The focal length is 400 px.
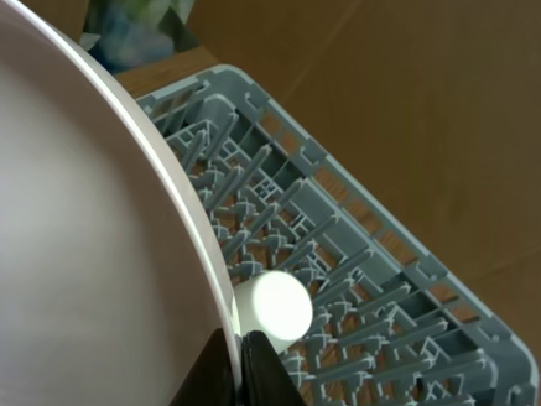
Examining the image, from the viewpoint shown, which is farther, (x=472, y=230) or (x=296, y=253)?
(x=472, y=230)

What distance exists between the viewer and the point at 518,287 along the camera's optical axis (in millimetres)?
570

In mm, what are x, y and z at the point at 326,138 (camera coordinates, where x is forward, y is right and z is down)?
(620, 83, -99)

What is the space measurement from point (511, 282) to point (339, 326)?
27.2 centimetres

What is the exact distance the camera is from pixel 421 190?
57.8 centimetres

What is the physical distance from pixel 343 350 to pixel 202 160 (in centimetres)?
28.0

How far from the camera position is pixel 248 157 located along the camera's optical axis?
534 mm

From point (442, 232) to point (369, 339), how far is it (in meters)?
0.214

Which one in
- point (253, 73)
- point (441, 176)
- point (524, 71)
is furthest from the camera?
point (253, 73)

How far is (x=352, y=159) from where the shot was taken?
613mm

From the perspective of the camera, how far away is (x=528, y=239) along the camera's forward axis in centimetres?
53.5

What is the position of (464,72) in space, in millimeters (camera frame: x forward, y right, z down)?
(486, 226, -153)

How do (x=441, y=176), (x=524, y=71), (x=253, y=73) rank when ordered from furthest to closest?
1. (x=253, y=73)
2. (x=441, y=176)
3. (x=524, y=71)

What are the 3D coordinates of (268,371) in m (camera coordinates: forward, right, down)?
(0.071, -0.001, 0.030)

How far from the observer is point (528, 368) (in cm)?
45.8

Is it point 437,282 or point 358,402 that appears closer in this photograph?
point 358,402

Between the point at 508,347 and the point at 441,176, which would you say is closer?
the point at 508,347

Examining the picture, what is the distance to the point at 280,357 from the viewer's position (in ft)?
1.358

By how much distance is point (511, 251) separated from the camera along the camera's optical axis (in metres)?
0.552

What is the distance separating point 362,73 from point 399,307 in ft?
1.016

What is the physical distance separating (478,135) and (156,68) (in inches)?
17.27

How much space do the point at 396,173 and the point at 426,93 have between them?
0.389 feet

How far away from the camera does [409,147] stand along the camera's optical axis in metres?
0.560
